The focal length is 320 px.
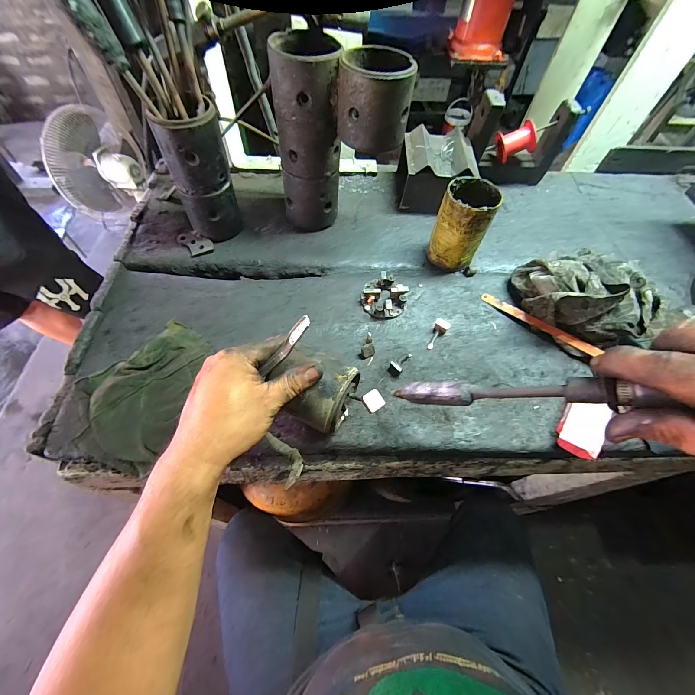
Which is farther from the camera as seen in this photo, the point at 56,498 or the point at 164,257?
the point at 56,498

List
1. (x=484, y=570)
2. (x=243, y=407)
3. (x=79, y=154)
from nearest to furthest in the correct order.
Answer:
(x=243, y=407)
(x=484, y=570)
(x=79, y=154)

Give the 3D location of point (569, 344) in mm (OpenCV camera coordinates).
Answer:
(312, -4, 443)

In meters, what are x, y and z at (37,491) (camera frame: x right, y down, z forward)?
(-1.032, 0.478, 1.050)

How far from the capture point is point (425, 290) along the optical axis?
494 mm

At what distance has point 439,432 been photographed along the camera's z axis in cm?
38.4

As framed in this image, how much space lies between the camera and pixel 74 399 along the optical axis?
37.4 cm

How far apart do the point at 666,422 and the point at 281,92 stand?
0.488 metres

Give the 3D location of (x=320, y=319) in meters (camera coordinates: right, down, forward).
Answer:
(-0.040, -0.041, 0.471)

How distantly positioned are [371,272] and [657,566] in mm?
1403

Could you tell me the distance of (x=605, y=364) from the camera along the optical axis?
214 millimetres

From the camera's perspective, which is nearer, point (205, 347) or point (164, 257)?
point (205, 347)

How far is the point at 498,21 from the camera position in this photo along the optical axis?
641 mm

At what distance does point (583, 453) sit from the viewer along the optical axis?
0.360 meters

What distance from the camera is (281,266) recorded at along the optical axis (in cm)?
51.6

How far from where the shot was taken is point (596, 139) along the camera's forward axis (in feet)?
2.434

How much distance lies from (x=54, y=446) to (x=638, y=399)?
0.542 metres

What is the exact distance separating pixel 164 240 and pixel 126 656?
51.3 centimetres

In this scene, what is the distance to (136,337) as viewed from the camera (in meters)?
0.441

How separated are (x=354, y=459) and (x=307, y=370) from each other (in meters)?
0.143

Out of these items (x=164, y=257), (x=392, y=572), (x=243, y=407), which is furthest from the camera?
(x=392, y=572)

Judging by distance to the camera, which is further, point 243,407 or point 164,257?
point 164,257

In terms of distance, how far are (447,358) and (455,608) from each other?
1.229ft
